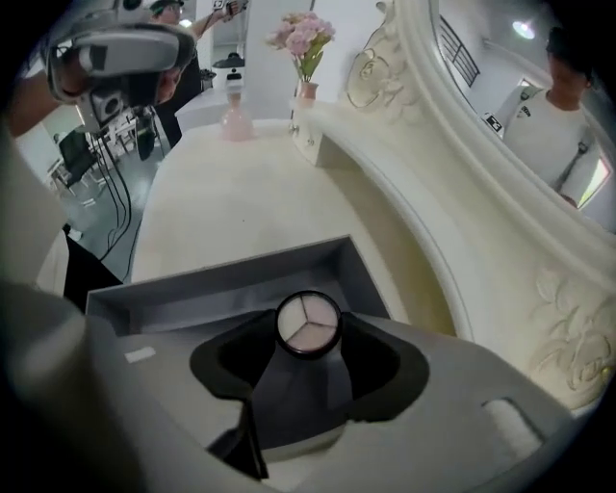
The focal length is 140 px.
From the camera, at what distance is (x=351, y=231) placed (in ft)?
0.588

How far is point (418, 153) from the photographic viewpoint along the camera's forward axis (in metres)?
0.161

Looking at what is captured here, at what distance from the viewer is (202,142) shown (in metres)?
0.272

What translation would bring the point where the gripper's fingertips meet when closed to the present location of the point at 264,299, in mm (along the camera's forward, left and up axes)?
(19, 33, 0)

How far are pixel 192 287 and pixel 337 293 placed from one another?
0.134 metres

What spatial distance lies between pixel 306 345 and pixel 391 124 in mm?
314

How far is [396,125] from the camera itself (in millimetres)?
177

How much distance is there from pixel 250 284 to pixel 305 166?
0.220 metres

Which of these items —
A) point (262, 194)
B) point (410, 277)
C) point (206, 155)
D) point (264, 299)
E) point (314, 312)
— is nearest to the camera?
point (314, 312)

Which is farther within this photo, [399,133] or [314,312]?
[399,133]

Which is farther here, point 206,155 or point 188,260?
point 206,155

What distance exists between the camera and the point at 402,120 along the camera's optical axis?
0.165 meters

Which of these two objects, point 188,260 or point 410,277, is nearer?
point 188,260

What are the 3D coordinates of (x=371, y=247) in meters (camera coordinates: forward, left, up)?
(0.171, -0.078, -0.007)

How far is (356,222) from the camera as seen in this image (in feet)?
0.619

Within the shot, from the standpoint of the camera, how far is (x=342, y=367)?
0.336 feet

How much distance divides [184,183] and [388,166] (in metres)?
0.302

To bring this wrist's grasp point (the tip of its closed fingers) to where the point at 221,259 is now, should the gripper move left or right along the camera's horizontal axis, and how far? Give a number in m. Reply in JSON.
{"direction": "left", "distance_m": 0.080}

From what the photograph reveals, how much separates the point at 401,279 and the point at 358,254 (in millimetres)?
87

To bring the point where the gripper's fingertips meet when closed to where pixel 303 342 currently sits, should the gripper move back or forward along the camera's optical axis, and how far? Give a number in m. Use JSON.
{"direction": "back", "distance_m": 0.026}

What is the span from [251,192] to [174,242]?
4.65 inches

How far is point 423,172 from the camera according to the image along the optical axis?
158 millimetres

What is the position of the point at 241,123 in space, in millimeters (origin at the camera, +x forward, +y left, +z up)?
(244, 143, 254)

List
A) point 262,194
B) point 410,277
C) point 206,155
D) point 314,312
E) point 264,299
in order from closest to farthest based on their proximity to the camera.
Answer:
1. point 314,312
2. point 264,299
3. point 410,277
4. point 262,194
5. point 206,155

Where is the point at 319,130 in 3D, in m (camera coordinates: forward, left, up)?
(0.203, -0.018, 0.183)

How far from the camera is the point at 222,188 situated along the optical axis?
189 millimetres

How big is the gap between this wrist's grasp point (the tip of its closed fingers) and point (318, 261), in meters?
0.049
